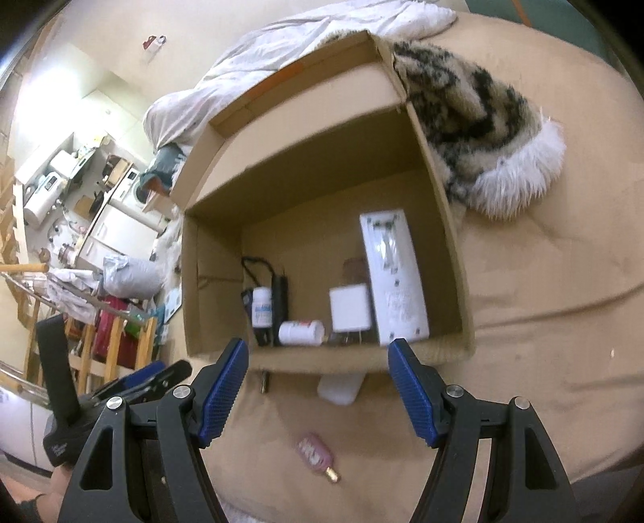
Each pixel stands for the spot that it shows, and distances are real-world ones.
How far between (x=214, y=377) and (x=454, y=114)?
0.332 m

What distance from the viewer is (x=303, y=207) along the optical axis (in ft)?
1.007

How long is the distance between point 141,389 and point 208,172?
0.278 meters

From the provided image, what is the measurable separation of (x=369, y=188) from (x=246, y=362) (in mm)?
228

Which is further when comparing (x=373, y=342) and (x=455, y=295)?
(x=373, y=342)

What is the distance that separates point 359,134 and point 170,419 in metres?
0.221

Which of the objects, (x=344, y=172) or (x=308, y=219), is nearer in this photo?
(x=344, y=172)

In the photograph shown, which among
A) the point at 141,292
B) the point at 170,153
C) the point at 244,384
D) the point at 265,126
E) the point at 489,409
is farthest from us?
the point at 141,292

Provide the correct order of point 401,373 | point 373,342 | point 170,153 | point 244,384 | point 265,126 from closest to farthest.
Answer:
point 401,373 < point 373,342 < point 265,126 < point 244,384 < point 170,153

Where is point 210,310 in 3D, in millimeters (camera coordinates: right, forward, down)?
(-140, 292, 40)

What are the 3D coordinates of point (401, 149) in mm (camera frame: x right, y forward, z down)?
(76, 202, -122)

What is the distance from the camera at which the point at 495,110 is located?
0.596 ft

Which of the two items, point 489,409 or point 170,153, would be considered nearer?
point 489,409

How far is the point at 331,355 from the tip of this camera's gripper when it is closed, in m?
0.086

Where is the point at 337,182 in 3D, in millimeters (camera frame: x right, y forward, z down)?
(19, 261, -108)

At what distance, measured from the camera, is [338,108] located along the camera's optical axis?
18.4 centimetres

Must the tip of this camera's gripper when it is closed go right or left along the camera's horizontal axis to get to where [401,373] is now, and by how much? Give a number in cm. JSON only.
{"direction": "right", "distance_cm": 3.3}

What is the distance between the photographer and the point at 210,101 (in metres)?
0.438

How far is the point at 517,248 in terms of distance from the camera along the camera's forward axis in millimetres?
191

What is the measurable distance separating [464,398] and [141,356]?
66.37 inches

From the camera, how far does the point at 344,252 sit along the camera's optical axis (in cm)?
27.4

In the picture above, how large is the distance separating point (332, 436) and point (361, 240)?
0.211 meters

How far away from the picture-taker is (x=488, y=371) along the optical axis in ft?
0.551

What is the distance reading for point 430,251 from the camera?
22.6 centimetres

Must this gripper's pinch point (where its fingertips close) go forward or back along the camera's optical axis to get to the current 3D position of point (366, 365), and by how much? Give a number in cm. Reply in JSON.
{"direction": "forward", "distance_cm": 3.1}

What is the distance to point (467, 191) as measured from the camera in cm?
21.9

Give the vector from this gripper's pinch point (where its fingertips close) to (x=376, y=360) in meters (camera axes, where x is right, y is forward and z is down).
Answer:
(0.038, 0.037, 0.021)
